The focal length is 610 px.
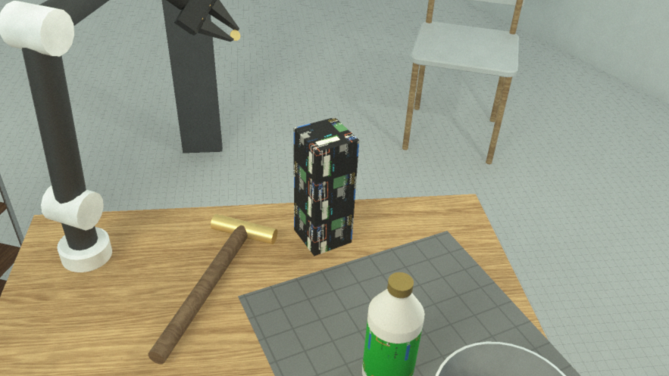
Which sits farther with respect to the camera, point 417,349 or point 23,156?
point 23,156

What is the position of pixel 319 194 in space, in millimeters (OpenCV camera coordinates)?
(-23, 10, 920)

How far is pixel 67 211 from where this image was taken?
87.9 centimetres

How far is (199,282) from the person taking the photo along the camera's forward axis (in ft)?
2.974

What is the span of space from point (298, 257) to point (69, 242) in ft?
1.160

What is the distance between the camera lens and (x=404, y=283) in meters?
0.713

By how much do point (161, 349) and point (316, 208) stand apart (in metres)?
0.299

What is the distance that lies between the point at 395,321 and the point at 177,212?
50.7cm

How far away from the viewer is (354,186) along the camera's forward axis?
0.949 m

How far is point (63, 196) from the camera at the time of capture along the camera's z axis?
0.874 metres

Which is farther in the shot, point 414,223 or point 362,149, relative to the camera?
point 362,149

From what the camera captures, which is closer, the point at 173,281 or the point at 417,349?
the point at 417,349

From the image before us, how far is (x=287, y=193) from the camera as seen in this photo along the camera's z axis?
2.504m

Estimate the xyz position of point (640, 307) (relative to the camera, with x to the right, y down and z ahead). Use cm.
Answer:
(104.4, 40.8, 207.8)

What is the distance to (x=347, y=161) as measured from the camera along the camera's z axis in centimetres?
91.0

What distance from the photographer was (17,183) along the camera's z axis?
248.8cm

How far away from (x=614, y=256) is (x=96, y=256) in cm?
194.8
